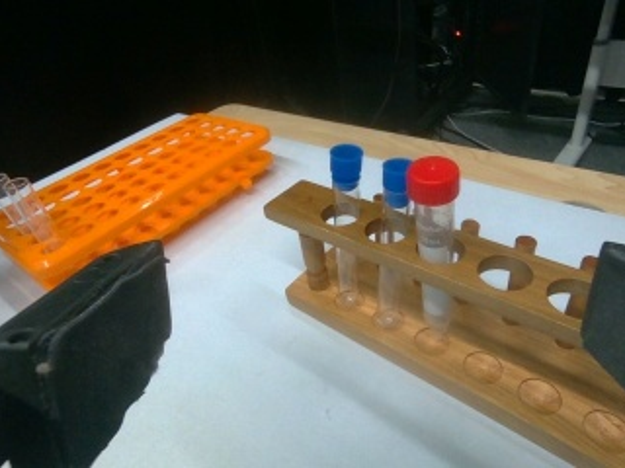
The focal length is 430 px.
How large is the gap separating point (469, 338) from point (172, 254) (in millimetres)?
251

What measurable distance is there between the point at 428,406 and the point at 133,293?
0.644 ft

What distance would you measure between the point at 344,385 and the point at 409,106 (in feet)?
5.150

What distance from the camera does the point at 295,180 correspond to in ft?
1.437

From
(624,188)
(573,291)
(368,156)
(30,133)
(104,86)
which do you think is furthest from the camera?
(104,86)

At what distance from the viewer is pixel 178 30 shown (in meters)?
1.334

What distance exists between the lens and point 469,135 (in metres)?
1.775

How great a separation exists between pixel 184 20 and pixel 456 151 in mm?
1180

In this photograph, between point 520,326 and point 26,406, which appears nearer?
point 26,406

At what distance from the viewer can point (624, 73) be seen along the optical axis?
134.3cm

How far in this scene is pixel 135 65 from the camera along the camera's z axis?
1.244 metres

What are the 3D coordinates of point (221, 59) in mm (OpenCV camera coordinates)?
(-319, -620, 1514)

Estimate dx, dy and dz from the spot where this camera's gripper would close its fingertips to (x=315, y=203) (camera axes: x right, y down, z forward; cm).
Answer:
(-1.2, -2.4, 13.1)

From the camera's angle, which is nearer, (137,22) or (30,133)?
(30,133)

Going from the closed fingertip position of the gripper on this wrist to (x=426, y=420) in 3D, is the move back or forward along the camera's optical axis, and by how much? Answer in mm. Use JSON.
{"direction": "forward", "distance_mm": 108}

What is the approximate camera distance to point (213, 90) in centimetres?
151.9

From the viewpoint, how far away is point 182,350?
28.4cm

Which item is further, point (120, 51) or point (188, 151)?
point (120, 51)

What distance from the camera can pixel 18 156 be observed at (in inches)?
40.84

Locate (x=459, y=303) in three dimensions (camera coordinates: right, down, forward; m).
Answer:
(0.091, 0.043, 0.258)

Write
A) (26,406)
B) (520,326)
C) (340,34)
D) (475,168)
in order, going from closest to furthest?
(26,406) < (520,326) < (475,168) < (340,34)

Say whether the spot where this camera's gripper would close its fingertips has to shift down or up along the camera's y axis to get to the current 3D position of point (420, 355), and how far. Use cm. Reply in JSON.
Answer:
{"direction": "down", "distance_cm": 6.2}

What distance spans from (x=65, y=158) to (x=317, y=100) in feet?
2.921

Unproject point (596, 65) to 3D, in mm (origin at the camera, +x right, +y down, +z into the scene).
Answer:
(936, -556, 1343)

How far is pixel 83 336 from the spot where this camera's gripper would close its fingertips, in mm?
68

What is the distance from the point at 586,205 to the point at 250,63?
4.833ft

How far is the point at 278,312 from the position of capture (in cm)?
29.8
